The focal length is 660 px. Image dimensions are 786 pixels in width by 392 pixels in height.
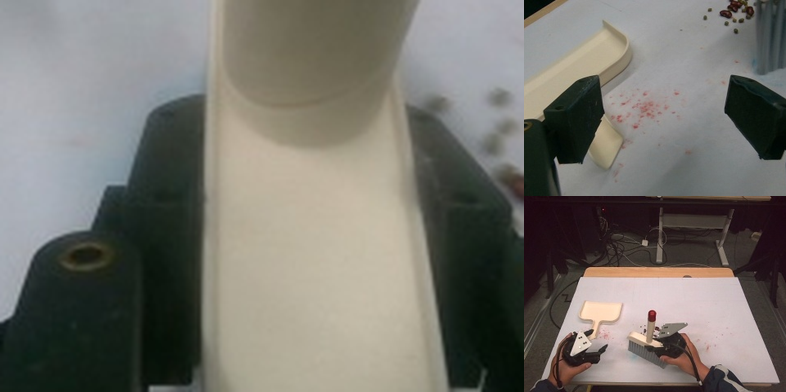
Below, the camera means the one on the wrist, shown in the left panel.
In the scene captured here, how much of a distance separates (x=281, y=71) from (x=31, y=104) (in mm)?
131

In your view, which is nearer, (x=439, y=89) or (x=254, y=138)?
(x=254, y=138)

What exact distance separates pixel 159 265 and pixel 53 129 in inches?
4.92

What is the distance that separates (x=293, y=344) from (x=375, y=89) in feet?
0.13

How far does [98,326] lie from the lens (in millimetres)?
62

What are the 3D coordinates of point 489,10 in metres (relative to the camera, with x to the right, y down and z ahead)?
(0.070, -0.057, 0.202)

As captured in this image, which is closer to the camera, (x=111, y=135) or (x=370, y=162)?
(x=370, y=162)

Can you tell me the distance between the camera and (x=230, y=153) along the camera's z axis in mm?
92

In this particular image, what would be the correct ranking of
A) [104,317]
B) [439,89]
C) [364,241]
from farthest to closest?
[439,89] → [364,241] → [104,317]

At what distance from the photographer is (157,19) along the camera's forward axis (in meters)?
0.21

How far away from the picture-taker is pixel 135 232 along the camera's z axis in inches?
3.16

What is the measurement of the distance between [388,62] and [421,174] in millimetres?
16

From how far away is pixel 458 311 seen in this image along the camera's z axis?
3.25 inches

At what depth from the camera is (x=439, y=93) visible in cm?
18.8

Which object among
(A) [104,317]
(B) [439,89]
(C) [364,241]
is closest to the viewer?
(A) [104,317]

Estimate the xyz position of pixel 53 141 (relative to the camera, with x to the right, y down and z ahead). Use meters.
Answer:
(-0.061, -0.016, 0.189)

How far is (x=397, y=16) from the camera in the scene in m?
0.08

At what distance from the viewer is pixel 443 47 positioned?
0.644 ft

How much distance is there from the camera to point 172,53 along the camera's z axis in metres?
0.20

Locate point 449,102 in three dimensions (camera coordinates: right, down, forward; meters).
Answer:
(0.052, -0.027, 0.186)

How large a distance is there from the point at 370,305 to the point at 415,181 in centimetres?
2.0

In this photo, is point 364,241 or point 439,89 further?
point 439,89

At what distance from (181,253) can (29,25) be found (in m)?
0.16
